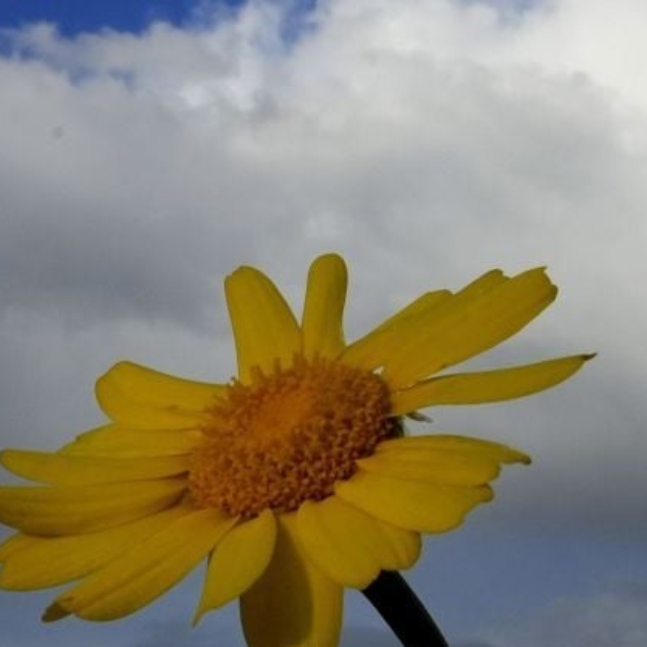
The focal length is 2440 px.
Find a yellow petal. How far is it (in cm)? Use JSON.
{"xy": [454, 327], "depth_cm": 19.8}
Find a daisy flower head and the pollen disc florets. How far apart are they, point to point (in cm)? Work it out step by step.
Daisy flower head: at (276, 462), depth ~ 18.6 cm
Pollen disc florets: at (288, 437), depth ~ 18.7 cm
Offset in the image plane ~ 0.2 cm
Depth offset = 18.7 - 18.6 = 0.1 cm
Total distance = sqrt(offset in the image plane**2 + depth offset**2) = sqrt(0.2**2 + 0.1**2) = 0.2 cm
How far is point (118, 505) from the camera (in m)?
0.192
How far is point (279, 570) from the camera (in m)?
0.177
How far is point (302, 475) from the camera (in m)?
0.185
